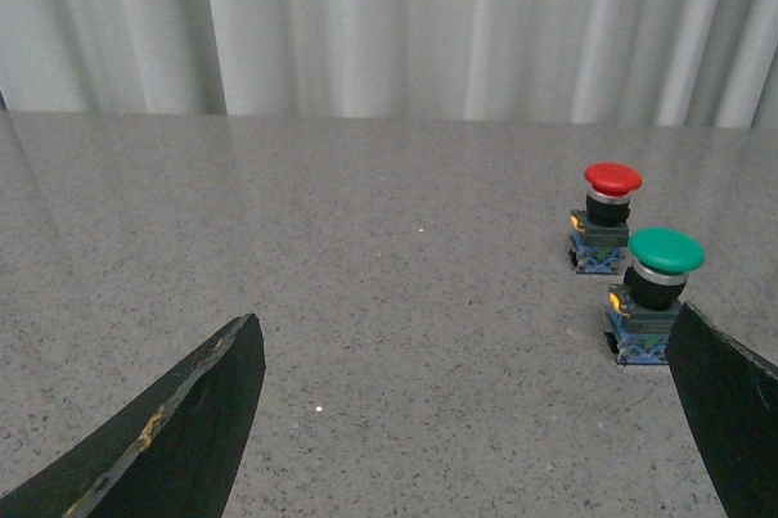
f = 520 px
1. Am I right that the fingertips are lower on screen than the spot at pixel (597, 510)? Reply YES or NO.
NO
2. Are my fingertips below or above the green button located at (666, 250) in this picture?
below
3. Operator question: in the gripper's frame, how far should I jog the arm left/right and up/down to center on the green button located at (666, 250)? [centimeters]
right: 12.8, down: 8.2
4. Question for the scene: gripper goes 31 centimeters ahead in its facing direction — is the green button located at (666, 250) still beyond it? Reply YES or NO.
NO
